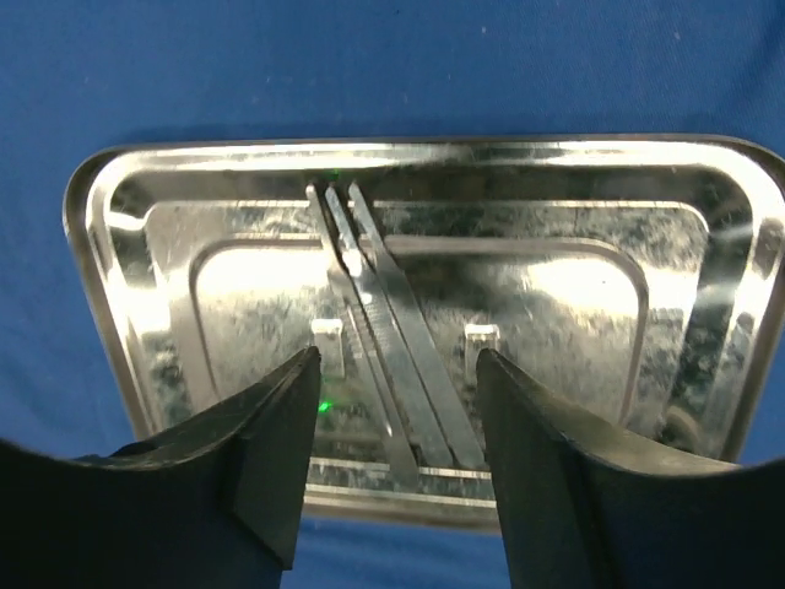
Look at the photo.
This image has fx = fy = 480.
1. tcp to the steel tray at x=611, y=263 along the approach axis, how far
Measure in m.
That'd be 0.028 m.
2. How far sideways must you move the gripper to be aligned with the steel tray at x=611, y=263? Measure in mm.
My estimate is 70 mm to the right.
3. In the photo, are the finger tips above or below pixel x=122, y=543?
In the photo, the finger tips are above pixel x=122, y=543.
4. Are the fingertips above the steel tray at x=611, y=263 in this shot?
No.
